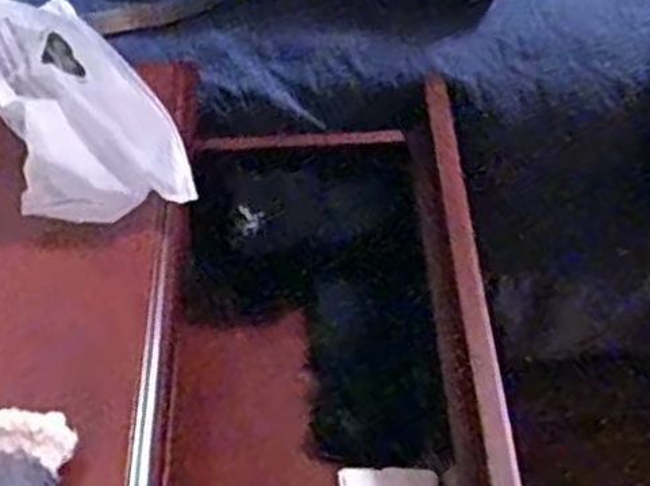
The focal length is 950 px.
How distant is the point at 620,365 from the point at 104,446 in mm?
584

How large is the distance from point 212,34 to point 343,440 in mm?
324

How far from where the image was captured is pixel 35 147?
596mm

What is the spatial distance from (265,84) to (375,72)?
0.088m

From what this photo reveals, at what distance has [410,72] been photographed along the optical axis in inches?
29.38

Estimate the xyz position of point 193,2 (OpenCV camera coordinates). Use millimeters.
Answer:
(-104, -191, 733)

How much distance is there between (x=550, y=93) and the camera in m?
0.772

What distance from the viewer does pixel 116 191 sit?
0.599 m

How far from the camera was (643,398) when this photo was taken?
96.8 cm

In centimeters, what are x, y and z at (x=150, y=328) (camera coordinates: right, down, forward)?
(-10.6, 5.1, 58.8)

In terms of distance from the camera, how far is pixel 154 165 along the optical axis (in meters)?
0.604

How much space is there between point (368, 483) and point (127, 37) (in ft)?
1.255

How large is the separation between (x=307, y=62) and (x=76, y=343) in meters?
0.292

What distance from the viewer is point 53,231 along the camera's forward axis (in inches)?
24.69

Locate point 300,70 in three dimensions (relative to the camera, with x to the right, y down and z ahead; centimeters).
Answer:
(-2.0, -13.8, 74.7)

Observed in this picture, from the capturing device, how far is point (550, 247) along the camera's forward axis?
0.921 metres

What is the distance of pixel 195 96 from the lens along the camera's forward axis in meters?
0.742
